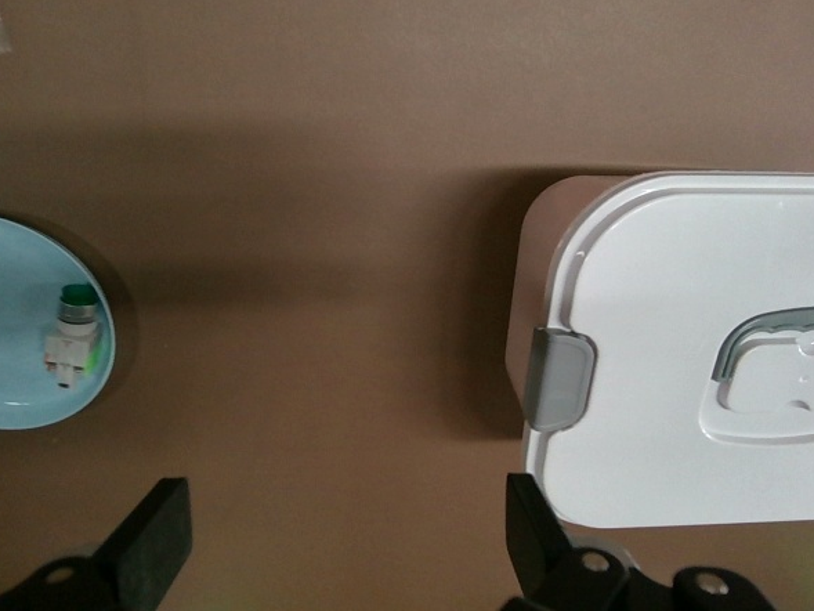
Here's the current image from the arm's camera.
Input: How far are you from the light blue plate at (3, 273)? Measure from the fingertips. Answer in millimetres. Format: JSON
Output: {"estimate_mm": 384}
